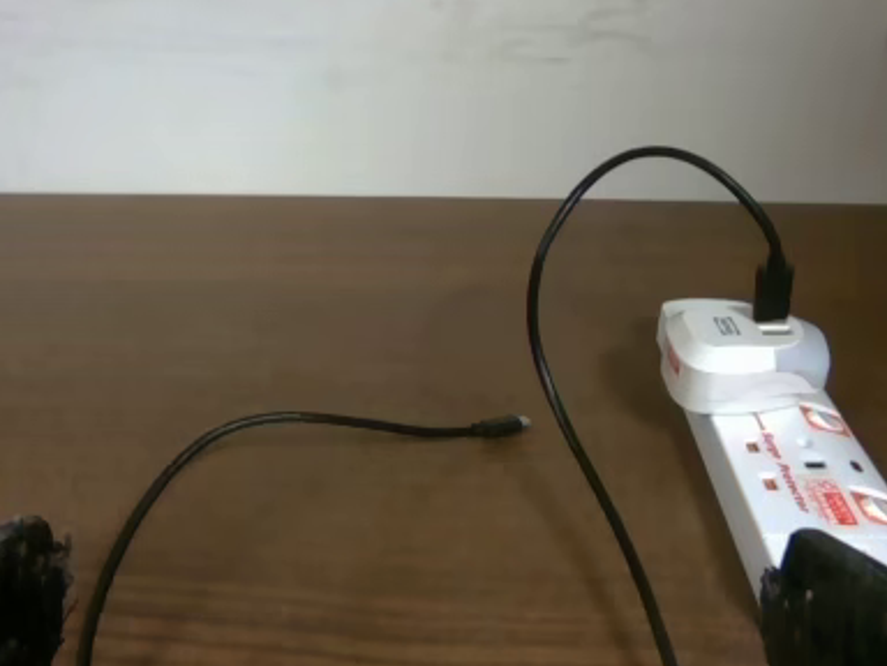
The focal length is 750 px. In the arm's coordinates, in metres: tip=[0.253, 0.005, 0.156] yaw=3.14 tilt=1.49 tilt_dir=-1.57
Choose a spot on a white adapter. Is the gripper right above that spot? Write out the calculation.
White adapter: at (791, 470)
Spot straight below the gripper: below the picture
Gap right in the picture ≈ 0.150 m
Gap up in the picture ≈ 0.169 m
Picture right, in the arm's axes = (cos(yaw), sin(yaw)) = (cos(3.14), sin(3.14)) = (-1.000, 0.002)
Picture up, in the arm's axes = (-sin(yaw), cos(yaw)) = (-0.002, -1.000)
Move = gap right · picture right + gap up · picture up = 0.150 · (-1.000, 0.002) + 0.169 · (-0.002, -1.000) = (-0.150, -0.169) m
New position = tip + move = (0.253, 0.005) + (-0.150, -0.169) = (0.103, -0.164) m
Distance to move = √((-0.150)² + (-0.169)²) = 0.226 m
Lined up (within 0.02 m)? 0.226 ≥ 0.02, so no
